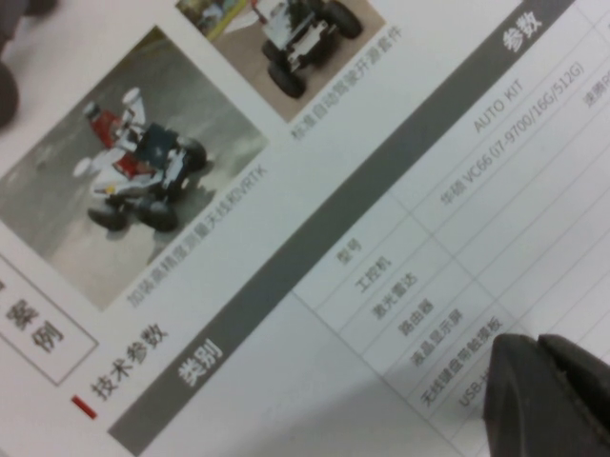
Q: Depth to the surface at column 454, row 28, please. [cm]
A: Looks like 11.1 cm.
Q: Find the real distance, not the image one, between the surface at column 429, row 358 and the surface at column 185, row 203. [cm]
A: approx 5.4 cm
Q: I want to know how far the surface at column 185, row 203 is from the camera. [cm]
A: Somewhere near 10.3 cm.
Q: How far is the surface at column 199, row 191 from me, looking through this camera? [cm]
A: 10.4 cm or so.
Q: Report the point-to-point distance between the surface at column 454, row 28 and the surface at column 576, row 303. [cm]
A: It comes to 5.9 cm.
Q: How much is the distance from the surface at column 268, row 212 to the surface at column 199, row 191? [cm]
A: About 1.3 cm.
